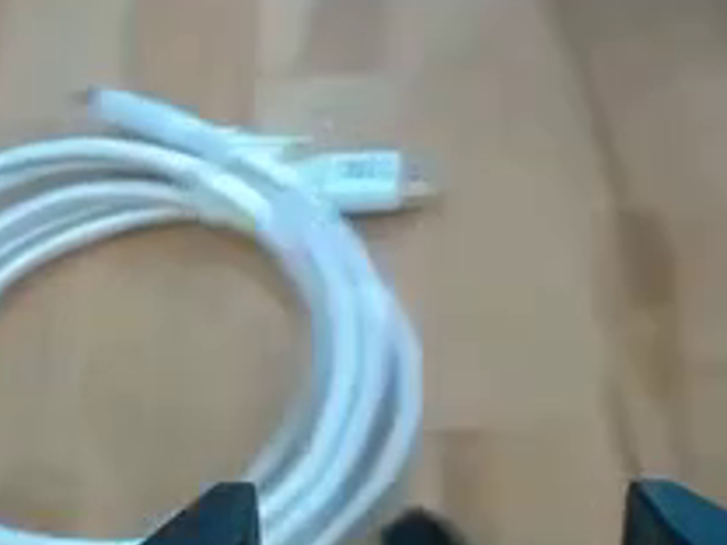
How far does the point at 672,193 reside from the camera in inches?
12.46

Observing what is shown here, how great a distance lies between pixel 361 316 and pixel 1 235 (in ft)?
0.344

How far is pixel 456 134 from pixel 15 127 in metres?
0.134

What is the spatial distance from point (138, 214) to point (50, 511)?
0.293 ft

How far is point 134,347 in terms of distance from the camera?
0.972 feet

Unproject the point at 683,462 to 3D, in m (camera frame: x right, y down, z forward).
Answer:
(0.075, 0.045, 0.265)

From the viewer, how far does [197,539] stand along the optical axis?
92 mm

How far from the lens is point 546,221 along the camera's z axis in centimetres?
31.3

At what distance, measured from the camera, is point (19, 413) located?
286mm

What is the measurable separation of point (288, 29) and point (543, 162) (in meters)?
0.098

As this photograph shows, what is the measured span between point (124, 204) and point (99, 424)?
0.067 meters

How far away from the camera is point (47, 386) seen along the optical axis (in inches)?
11.43

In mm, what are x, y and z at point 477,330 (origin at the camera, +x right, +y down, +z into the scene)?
(29, 15, 292)

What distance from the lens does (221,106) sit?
1.150 feet

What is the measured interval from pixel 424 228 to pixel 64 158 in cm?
10.2

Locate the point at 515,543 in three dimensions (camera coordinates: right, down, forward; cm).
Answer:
(3.4, 6.2, 25.5)

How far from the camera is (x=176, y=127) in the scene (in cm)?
32.3

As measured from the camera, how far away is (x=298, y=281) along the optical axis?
0.297 m
